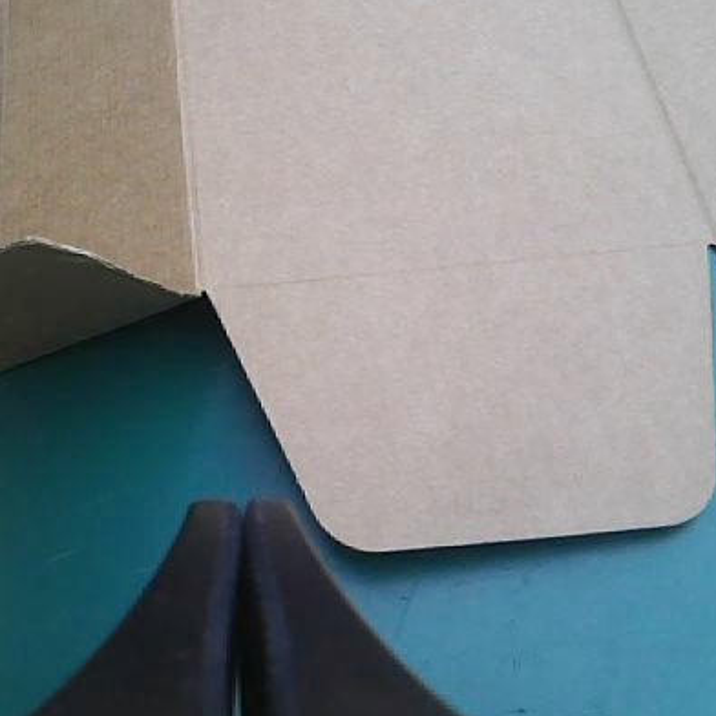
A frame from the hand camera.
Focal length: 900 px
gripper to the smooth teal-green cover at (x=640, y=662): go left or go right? From what I can see, right.
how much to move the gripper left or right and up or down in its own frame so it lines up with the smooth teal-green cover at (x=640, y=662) It's 119 mm right and 113 mm down in the gripper's frame.
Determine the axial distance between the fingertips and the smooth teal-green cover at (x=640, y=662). It's 113 mm.
